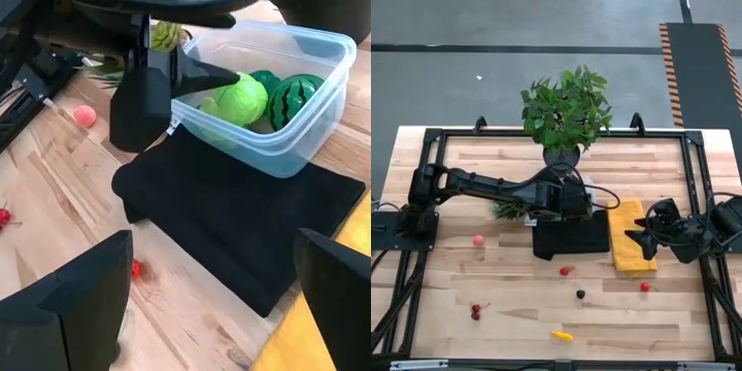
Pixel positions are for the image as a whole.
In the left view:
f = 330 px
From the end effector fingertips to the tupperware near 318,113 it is 8.0 inches.
